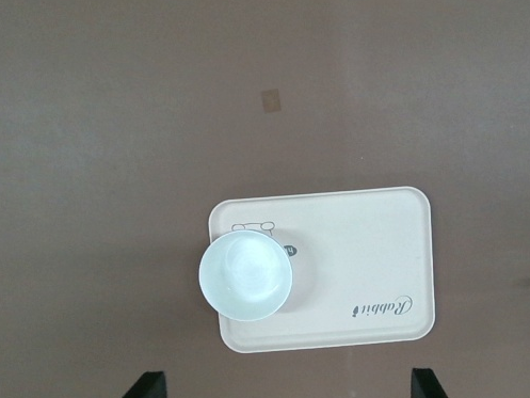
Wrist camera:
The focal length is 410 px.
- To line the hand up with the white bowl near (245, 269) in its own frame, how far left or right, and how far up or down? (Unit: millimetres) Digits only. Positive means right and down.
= [-88, 39]
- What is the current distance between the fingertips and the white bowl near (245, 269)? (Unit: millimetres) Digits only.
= 413
